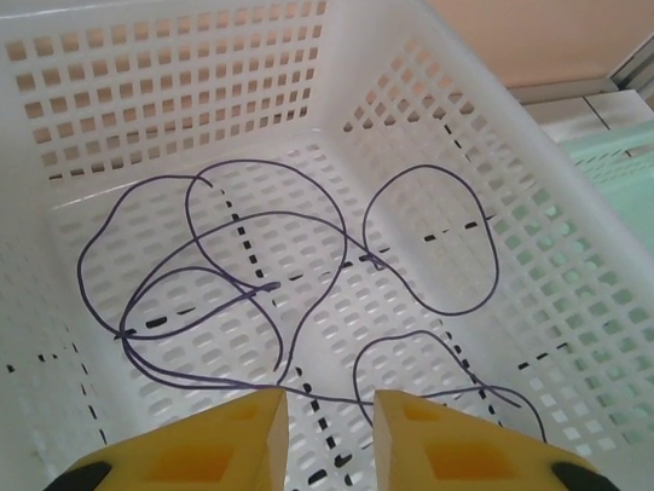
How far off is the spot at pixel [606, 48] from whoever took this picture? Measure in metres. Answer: about 0.506 metres
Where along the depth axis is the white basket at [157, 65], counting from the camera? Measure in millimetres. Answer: about 232 millimetres
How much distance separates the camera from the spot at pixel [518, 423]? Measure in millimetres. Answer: about 277 millimetres
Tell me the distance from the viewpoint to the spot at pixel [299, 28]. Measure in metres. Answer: about 0.268 metres
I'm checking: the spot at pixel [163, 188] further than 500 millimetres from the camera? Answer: nope
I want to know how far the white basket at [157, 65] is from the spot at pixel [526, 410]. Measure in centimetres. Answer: about 27.4 centimetres
